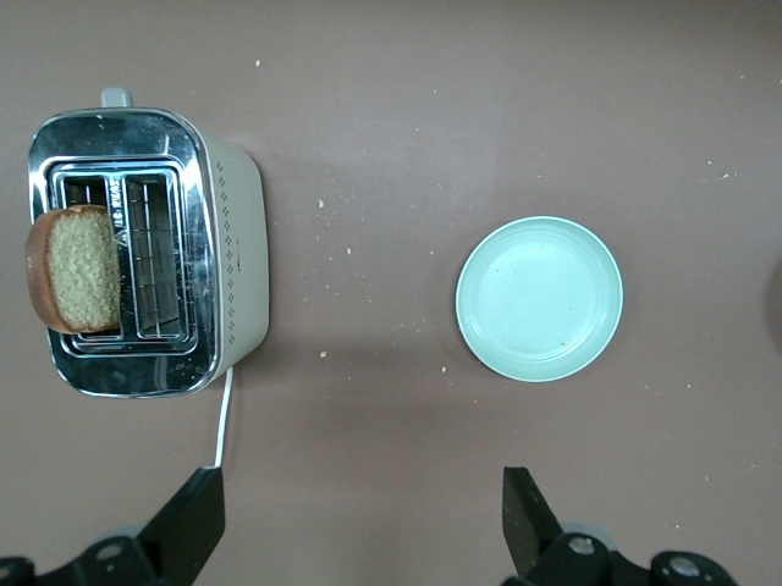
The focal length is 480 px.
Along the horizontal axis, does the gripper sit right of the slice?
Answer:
yes
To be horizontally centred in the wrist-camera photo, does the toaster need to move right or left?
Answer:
right
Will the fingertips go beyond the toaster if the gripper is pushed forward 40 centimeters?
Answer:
yes
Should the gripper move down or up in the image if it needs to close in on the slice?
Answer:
up
